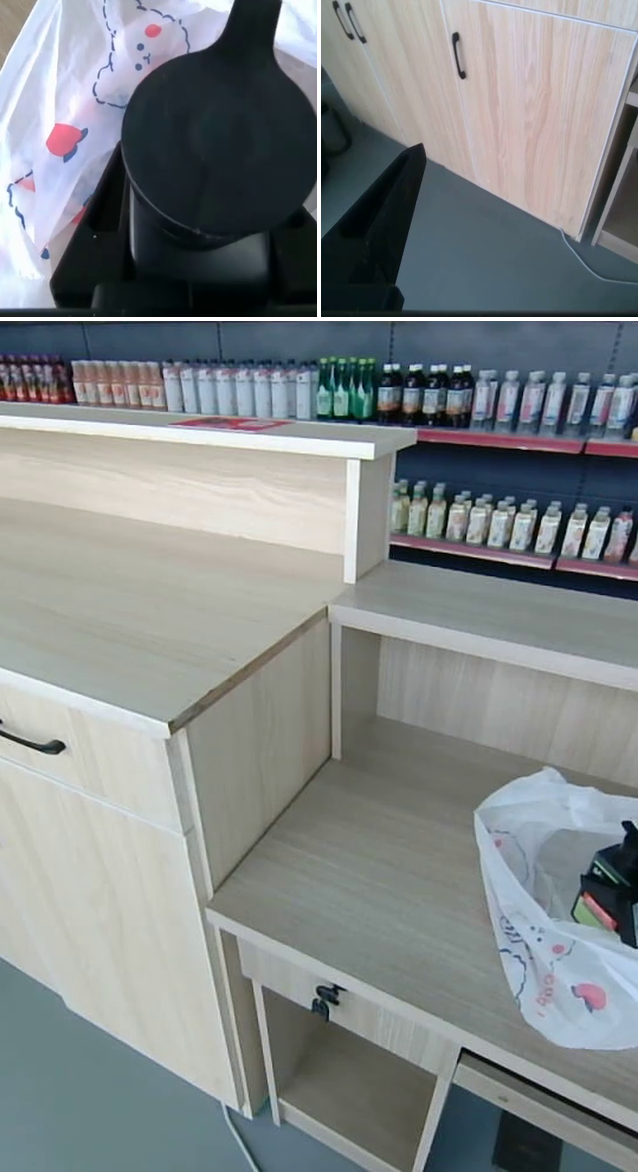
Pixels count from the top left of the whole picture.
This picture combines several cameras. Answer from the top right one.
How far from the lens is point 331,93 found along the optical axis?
5.458 feet

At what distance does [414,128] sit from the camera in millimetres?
1114

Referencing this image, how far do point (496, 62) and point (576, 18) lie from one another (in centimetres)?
21.2

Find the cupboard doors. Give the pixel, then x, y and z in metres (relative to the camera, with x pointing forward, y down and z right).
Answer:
(539, 88), at (0.634, -0.155, 0.137)

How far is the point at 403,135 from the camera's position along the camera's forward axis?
3.998 ft

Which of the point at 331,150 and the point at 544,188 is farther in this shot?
the point at 331,150

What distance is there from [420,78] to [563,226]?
667mm

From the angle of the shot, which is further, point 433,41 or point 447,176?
point 447,176

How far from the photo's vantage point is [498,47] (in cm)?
62.6

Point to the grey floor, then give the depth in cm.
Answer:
(485, 255), 101.1 cm

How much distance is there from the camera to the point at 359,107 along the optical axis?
1.29 meters

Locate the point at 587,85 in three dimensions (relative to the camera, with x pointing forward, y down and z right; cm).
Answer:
(56.0, -14.5, 21.8)

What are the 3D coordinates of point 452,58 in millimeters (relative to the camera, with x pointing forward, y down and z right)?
(735, -251, -65)

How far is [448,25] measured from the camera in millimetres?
674

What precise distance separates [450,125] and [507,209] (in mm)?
402

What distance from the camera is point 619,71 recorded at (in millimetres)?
503

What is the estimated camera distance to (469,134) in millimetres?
914

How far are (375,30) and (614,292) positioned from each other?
1099 millimetres

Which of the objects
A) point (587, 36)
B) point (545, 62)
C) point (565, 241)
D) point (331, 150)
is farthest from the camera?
point (331, 150)
